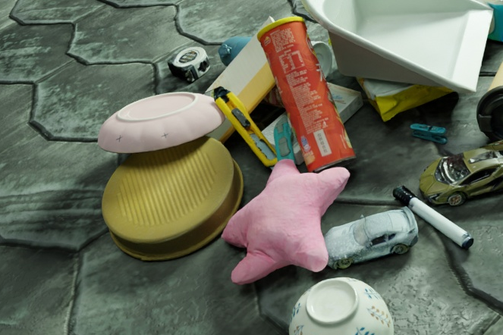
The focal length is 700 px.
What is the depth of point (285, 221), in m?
0.833
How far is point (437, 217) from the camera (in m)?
0.846
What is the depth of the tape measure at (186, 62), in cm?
126.7
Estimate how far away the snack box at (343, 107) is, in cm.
105.6
